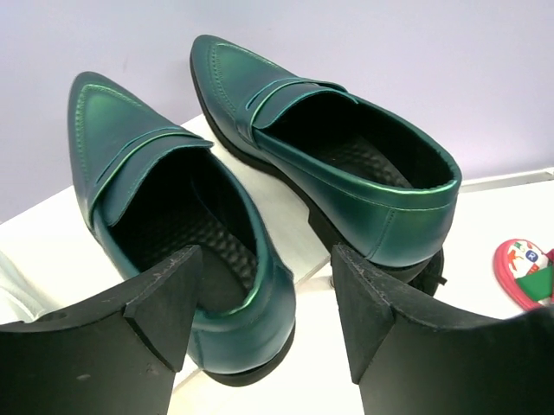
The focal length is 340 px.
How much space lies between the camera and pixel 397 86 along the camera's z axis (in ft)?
1.545

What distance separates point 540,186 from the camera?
72.9 centimetres

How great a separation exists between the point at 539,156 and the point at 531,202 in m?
0.099

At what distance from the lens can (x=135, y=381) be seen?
0.267 feet

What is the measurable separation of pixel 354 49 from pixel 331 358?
1.504ft

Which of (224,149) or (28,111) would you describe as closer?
(224,149)

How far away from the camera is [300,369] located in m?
0.542

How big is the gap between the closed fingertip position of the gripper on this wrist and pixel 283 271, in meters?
0.036

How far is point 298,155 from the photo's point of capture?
0.722 feet

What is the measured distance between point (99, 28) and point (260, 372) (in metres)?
0.349

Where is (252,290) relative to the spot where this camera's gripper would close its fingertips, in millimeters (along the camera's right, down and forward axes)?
(-7, 20, 7)

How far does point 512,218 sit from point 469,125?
246 mm

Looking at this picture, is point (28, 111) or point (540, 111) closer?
point (28, 111)

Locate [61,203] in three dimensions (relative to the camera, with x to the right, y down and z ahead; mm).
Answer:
(-185, -7, 285)

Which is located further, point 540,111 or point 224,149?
point 540,111

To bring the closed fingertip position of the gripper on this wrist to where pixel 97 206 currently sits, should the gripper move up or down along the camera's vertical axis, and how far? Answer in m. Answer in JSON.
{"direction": "up", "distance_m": 0.020}

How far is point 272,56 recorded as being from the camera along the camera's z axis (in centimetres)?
39.4

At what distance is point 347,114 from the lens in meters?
0.260

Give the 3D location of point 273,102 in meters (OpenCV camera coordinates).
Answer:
(-0.004, -0.076, 0.234)

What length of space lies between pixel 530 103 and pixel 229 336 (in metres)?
0.634

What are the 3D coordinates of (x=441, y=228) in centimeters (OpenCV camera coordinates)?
(9.6, 1.0, 20.1)

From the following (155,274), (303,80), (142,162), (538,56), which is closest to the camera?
(155,274)

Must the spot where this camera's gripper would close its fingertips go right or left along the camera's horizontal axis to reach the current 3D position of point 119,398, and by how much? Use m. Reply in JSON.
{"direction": "left", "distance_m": 0.031}

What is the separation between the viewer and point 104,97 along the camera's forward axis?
0.821 feet

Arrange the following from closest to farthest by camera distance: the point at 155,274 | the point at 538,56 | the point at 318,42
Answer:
the point at 155,274
the point at 318,42
the point at 538,56

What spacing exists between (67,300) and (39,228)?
0.238 feet

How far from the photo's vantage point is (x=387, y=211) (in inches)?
7.43
